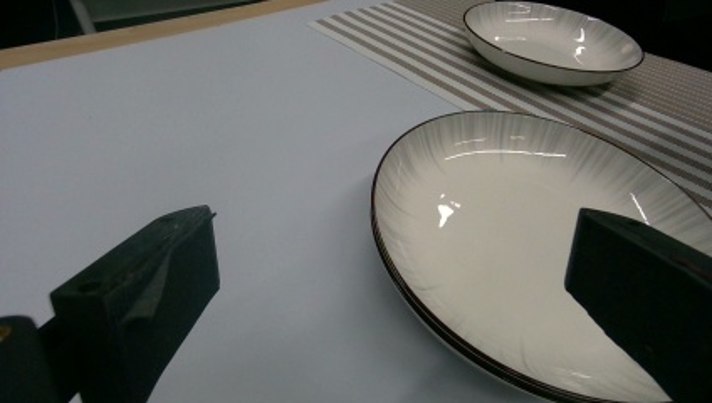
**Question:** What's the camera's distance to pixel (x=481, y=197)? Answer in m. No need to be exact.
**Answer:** It's roughly 0.28 m from the lens.

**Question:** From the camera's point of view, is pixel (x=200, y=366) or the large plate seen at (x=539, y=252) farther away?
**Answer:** Probably the large plate seen at (x=539, y=252).

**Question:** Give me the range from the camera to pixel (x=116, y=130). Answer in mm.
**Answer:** Approximately 308 mm.

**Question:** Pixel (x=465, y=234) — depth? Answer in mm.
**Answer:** Estimated at 259 mm.

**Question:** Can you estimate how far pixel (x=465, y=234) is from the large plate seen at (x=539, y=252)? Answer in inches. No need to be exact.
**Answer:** Around 2 in.

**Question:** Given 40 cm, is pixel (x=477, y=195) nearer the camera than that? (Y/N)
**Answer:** Y

